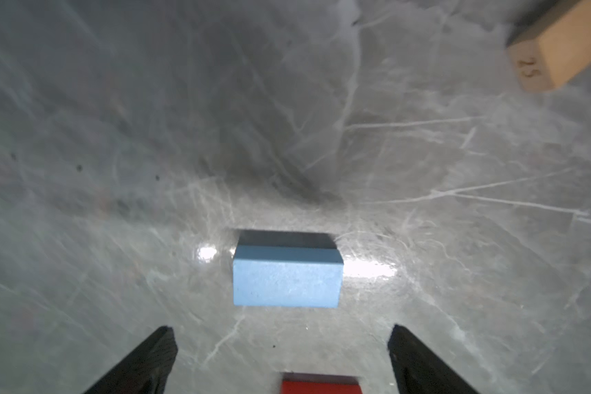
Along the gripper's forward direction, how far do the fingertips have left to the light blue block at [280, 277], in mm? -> 33
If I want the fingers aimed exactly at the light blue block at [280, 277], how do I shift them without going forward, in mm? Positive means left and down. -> +5, +0
